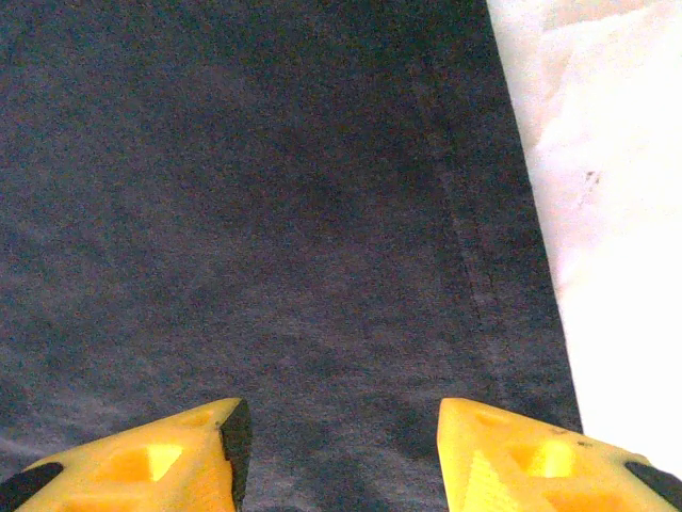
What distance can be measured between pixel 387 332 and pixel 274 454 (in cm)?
7.4

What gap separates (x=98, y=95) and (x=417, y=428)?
0.526 ft

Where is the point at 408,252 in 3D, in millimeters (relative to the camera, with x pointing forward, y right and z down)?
(128, 21, -3)

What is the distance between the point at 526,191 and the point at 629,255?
0.03 m

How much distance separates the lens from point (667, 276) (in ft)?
0.36

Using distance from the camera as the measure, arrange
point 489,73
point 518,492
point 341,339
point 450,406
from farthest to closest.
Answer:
point 341,339 > point 489,73 > point 450,406 > point 518,492

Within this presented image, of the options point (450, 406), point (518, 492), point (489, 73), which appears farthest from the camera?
point (489, 73)

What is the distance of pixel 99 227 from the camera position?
16.1 cm

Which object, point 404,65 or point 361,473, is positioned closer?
point 404,65

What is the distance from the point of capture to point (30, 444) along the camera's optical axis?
0.21 m

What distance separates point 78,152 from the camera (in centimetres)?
15.4

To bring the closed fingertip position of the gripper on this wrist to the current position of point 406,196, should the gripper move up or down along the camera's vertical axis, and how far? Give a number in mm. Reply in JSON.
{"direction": "up", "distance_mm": 54}

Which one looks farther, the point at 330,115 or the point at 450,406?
the point at 330,115

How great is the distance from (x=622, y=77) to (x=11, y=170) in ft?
0.69

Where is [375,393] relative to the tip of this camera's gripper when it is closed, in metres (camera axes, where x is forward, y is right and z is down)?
(0.052, 0.011, 0.011)

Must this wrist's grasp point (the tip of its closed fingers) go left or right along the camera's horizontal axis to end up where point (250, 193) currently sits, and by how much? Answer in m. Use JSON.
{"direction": "left", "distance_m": 0.030}

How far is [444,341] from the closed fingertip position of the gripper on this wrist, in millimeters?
52

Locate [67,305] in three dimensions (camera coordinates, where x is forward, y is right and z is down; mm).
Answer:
(177, -116, 19)

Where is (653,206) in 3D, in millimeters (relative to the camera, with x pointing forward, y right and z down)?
(108, 81, -14)

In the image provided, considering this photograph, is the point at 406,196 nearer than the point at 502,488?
No

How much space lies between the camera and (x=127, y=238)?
0.16m

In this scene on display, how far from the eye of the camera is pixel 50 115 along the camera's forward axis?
0.15 metres

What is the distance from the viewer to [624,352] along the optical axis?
119 millimetres

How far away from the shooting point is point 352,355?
0.473 ft

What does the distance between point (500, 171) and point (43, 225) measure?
0.571 feet

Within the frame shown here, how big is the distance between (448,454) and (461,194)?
0.224 ft

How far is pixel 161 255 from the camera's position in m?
0.16
